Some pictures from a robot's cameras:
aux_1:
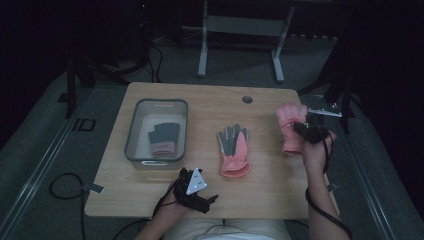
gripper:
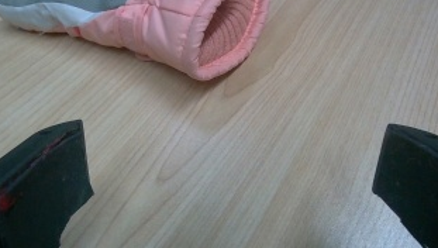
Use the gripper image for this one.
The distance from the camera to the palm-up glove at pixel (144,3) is 164 millimeters.
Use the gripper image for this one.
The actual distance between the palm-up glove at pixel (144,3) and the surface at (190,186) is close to 102 millimeters.
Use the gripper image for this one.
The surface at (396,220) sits 123 millimeters from the camera.
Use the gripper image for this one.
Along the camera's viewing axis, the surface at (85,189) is 86 millimeters out.
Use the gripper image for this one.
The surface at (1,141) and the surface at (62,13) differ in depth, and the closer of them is the surface at (1,141).
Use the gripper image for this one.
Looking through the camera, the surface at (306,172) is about 137 millimeters away.
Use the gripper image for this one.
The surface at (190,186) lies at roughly 136 millimeters from the camera.
